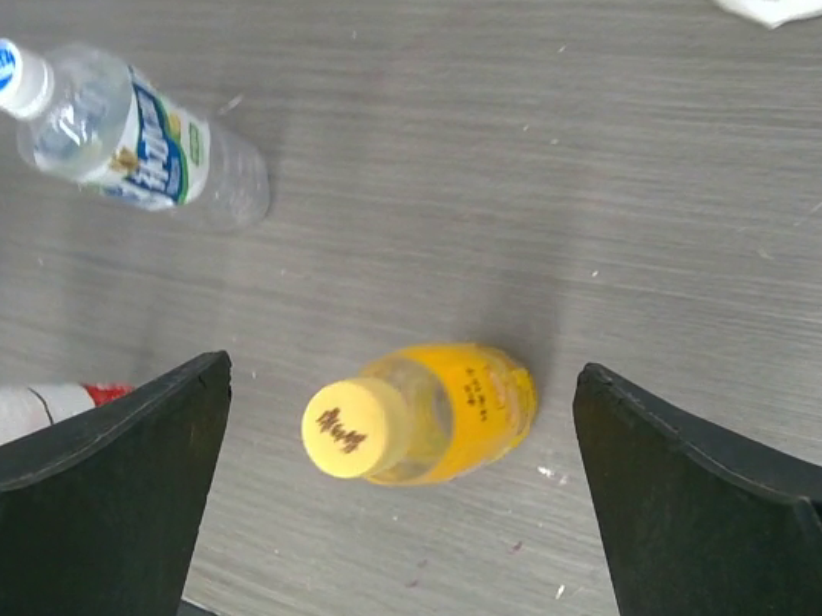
- To avoid a collision with the blue-labelled bottle at pixel column 98, row 131, should the gripper sidestep left or right?
- Right.
- Would getting the blue-labelled bottle at pixel column 98, row 131 to the yellow cap at pixel column 357, row 419 involve moving it closer to the camera or farther from the camera?
- Closer.
- Name the horizontal side of the yellow cap at pixel column 357, row 419, as seen in the picture, where the gripper is.
- Right.
- Is the yellow bottle at pixel column 429, row 414 outside the sphere of radius 10 centimeters centered on the gripper fingertips? Reply YES or NO.
- NO.
